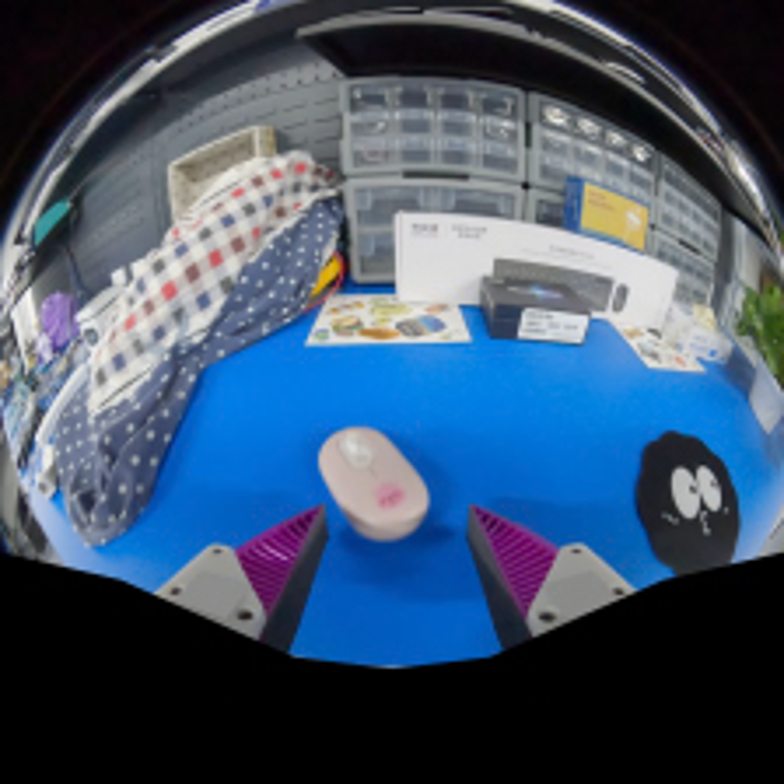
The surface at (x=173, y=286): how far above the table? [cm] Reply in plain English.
Its height is 12.5 centimetres.
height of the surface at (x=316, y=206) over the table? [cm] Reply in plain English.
It's 15.8 centimetres up.
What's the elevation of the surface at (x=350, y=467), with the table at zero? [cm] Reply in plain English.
Its height is 2.8 centimetres.
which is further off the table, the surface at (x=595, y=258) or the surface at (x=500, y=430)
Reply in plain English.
It's the surface at (x=595, y=258).
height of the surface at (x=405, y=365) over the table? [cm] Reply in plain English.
It's 0.0 centimetres up.
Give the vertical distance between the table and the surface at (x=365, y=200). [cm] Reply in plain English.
It's 15.9 centimetres up.
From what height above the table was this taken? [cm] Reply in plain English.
It's 20.9 centimetres up.
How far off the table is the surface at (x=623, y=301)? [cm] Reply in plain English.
It's 4.5 centimetres up.
